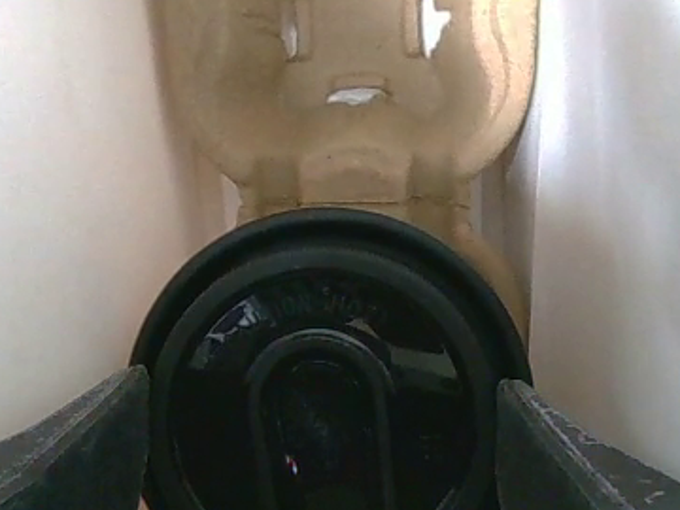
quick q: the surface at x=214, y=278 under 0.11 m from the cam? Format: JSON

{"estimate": false}

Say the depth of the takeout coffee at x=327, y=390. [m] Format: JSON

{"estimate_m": 0.144}

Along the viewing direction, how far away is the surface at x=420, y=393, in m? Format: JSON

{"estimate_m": 0.144}

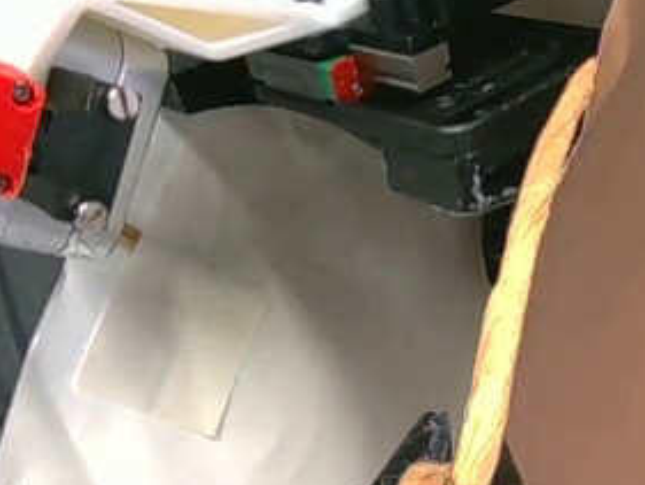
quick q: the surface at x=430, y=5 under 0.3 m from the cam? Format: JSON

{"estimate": true}

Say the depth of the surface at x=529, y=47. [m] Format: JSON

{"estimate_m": 0.176}

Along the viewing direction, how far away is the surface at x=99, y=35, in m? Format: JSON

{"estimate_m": 0.159}

